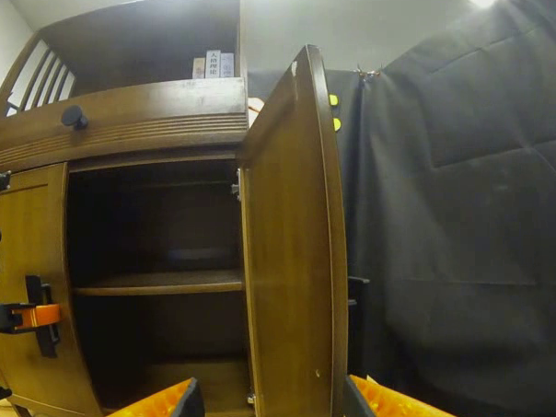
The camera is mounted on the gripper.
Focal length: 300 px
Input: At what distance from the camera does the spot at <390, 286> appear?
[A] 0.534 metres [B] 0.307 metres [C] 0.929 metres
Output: C
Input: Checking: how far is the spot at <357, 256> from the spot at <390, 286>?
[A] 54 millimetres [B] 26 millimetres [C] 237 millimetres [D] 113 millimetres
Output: C
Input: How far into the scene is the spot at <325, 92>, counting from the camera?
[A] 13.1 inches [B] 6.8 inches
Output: B
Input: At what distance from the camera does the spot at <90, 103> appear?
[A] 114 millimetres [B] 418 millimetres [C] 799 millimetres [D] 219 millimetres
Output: B
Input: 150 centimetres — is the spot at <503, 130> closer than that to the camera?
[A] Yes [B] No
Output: A
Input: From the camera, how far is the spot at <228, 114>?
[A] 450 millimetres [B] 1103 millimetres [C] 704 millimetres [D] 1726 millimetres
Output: A
